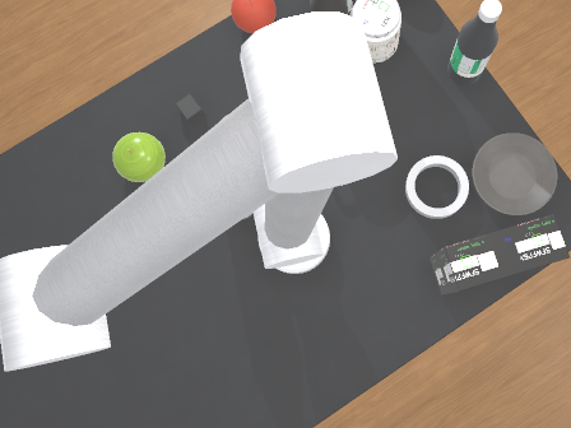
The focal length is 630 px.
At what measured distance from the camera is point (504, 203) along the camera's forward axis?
39.92 inches

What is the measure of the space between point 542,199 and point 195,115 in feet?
1.970

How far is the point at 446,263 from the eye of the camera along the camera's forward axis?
33.97 inches

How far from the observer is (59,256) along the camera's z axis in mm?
560

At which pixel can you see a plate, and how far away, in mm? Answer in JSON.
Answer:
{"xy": [515, 173], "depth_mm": 1026}

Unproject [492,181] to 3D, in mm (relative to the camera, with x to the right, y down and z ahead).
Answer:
(350, -54, 1029)

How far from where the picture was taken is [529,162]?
3.366ft

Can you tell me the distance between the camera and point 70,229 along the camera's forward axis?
3.628 feet

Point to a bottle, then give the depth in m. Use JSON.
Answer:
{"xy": [476, 45], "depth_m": 0.913}

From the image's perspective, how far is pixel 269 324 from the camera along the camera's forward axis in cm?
104.2

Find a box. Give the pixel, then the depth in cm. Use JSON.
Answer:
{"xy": [498, 255], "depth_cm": 82.9}

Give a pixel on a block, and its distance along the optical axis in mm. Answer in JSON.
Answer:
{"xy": [190, 108], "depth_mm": 1082}

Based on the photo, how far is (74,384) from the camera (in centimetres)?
106.5

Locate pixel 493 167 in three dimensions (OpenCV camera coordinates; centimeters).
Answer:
(35.4, -7.8, 103.2)

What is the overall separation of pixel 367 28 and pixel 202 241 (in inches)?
24.24

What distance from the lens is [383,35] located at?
98.1 centimetres
